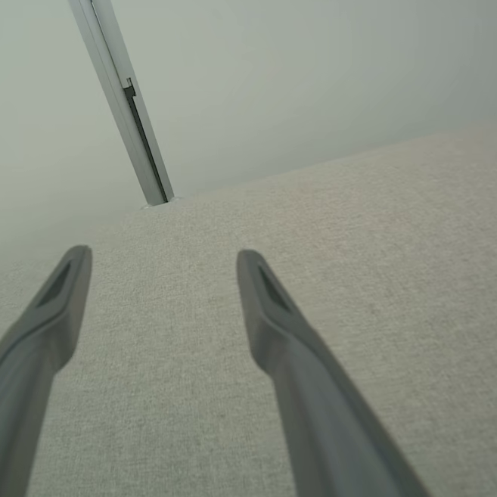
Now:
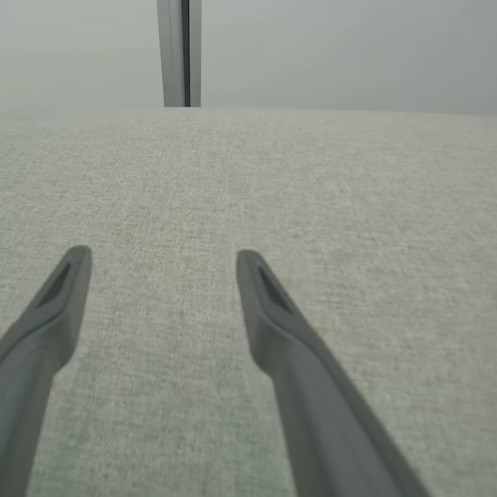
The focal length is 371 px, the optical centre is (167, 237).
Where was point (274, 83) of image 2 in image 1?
[221, 163]
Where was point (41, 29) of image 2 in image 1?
[41, 173]
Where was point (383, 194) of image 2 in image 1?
[273, 235]
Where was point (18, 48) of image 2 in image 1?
[26, 190]
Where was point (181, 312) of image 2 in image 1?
[171, 326]
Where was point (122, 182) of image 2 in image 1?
[127, 270]
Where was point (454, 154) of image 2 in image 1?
[319, 196]
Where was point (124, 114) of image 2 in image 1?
[118, 225]
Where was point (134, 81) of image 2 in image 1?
[118, 190]
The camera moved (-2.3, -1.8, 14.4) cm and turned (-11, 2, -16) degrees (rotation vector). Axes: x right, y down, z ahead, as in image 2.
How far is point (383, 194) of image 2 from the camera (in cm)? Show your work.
Match in image 1: (273, 235)
Lens distortion: small
Without the rotation = (273, 235) rotated by (11, -2, 16) degrees = (267, 192)
Disparity in x = 267 - 383 = -116 px
Pixels from centre = 267 - 167 = 100 px
Depth = (focal length × move right - pixels from centre × move ahead) / disparity = (371 × (-2.3) - 100 × 14.4) / (-116) = (-853.3 - 1440) / (-116) = -2293.3 / (-116) = 19.8 cm
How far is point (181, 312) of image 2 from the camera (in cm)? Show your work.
Match in image 1: (171, 326)
Lens distortion: small
Without the rotation = (171, 326) rotated by (11, -2, 16) degrees = (144, 250)
Disparity in y = 250 - 312 = -62 px
Pixels from centre = 250 - 237 = 13 px
Depth = (focal length × move down - pixels from centre × move ahead) / disparity = (371 × (-1.8) - 13 × 14.4) / (-62) = (-667.8 - 187.2) / (-62) = -855 / (-62) = 13.8 cm
